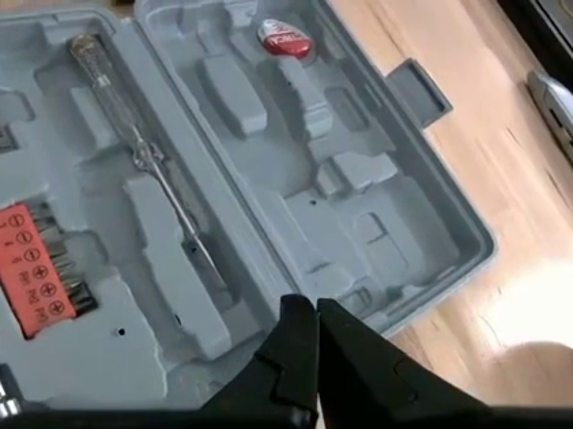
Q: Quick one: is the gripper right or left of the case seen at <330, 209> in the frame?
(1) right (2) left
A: 2
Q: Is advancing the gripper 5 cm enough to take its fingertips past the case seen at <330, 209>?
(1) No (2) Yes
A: 1
